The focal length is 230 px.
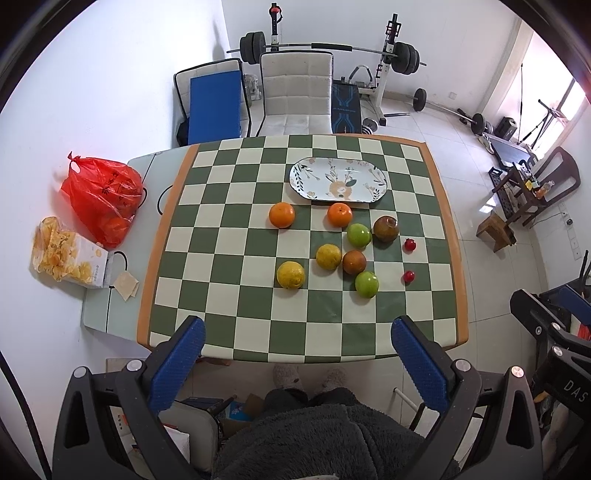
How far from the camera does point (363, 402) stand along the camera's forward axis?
974mm

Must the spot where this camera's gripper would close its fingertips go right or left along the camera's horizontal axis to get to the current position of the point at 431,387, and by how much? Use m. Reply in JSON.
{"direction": "right", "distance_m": 0.055}

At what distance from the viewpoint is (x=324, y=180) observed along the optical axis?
2.021 ft

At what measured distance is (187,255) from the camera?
54.6 cm

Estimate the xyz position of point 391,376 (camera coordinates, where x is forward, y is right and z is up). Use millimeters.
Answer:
(1020, 516, -683)

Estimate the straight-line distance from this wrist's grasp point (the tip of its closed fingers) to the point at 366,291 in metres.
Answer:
0.38

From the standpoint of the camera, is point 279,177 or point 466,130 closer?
point 279,177

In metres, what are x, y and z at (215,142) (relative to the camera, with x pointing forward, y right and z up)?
(0.705, -0.289, 0.386)

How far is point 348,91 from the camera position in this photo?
1.66 metres

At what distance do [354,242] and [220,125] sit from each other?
0.98 meters

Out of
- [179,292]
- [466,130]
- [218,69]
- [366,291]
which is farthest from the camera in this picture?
[466,130]

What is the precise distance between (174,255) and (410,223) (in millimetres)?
653

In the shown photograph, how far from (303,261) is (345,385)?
0.86m

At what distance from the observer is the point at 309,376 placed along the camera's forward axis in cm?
101.8

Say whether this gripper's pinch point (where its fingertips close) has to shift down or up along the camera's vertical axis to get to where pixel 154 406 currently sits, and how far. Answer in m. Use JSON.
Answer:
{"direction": "down", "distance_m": 0.025}

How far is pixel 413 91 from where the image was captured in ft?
6.10

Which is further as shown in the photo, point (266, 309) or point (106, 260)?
point (106, 260)

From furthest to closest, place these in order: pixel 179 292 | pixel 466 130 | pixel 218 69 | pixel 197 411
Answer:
pixel 466 130 > pixel 218 69 > pixel 197 411 > pixel 179 292

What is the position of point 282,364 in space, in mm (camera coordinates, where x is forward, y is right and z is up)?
(1040, -76, -576)

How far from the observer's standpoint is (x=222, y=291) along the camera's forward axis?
0.51m

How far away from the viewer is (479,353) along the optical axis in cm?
101.9

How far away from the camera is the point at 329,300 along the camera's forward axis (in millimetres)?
500

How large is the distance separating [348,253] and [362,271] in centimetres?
5.1

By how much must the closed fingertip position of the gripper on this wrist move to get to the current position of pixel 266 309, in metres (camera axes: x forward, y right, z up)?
(0.363, -0.068, -0.098)

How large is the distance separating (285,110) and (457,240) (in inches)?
45.52

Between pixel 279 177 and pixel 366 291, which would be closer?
pixel 366 291

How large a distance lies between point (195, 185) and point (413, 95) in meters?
2.64
